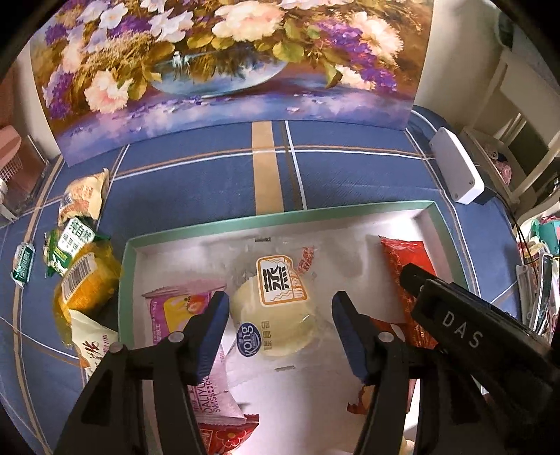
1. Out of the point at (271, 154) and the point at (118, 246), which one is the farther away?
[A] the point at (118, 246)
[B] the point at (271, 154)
B
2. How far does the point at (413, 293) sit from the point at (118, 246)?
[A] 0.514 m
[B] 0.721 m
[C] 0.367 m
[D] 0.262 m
D
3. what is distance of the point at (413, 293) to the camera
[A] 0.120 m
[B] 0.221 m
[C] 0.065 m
A
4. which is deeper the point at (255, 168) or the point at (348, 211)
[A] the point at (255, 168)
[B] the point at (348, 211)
A
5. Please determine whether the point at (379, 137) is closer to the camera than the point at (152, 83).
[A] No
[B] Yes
A
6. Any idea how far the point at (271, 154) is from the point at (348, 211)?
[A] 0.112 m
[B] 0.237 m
A
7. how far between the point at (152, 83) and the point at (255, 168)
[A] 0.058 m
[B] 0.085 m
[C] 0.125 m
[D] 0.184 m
D
